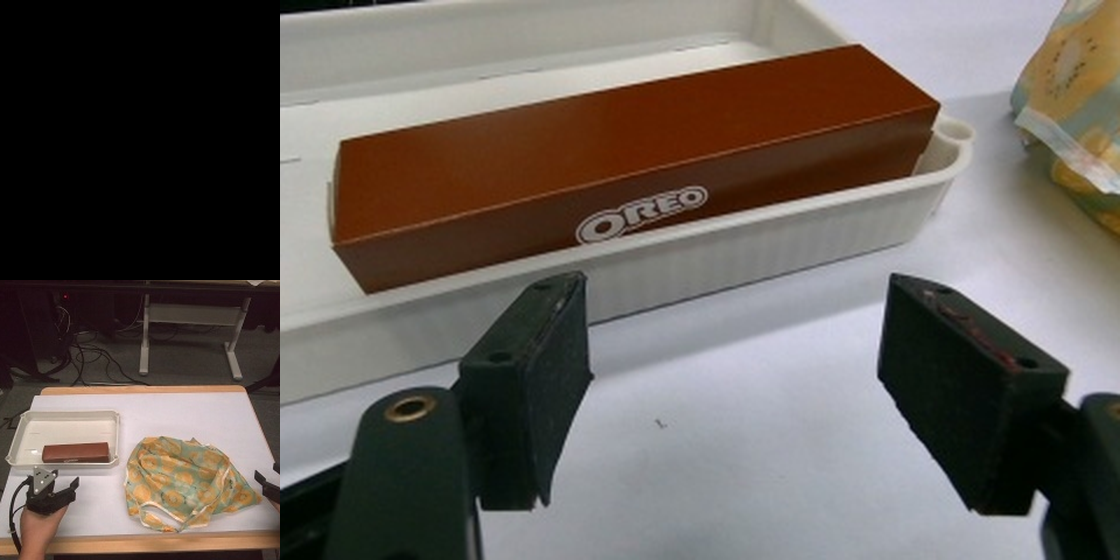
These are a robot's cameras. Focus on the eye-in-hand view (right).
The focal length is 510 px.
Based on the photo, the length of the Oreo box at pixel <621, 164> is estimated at 18.5cm.
